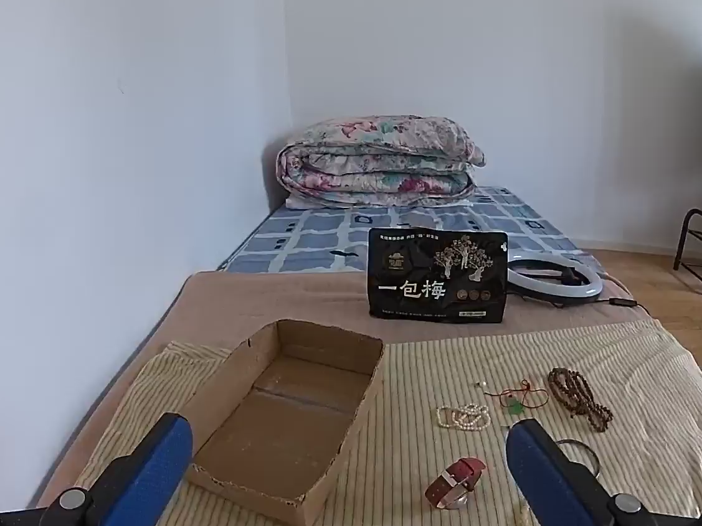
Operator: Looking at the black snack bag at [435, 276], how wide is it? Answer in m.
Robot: about 0.150 metres
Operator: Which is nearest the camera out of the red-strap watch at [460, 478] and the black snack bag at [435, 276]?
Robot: the red-strap watch
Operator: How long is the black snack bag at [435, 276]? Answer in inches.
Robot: about 9.1 inches
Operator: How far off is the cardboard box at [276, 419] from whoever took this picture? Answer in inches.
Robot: about 17.5 inches
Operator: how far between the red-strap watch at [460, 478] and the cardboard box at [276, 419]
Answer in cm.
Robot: about 23.1 centimetres
